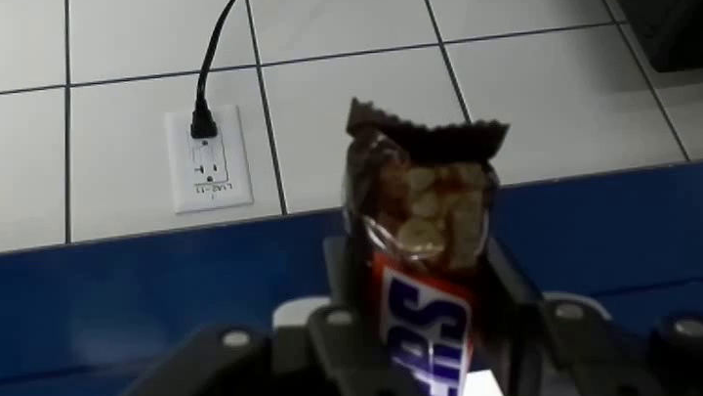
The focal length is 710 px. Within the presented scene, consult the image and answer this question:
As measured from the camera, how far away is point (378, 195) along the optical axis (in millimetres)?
150

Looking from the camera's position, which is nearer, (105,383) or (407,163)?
(407,163)

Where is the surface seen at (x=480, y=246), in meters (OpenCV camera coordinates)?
(0.027, 0.010, 0.151)

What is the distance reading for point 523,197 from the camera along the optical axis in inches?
11.92

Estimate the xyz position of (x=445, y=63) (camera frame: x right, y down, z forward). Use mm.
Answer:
(101, -146, 789)

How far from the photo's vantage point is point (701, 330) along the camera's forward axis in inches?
4.93

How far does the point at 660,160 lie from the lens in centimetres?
74.5

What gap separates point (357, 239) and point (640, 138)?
2.208 ft

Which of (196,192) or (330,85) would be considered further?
(330,85)

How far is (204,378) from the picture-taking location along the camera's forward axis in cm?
10.7

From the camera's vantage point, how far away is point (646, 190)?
30.9cm

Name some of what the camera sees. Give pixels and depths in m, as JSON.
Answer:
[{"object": "small brown-wrapped chocolate bar", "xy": [423, 247], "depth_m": 0.148}]

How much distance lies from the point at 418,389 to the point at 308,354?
3.0cm

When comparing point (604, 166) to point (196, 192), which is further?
point (604, 166)

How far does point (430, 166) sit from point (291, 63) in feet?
2.110

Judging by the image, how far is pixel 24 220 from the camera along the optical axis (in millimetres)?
641

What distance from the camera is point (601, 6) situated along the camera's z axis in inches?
33.58

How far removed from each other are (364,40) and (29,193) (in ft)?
1.276
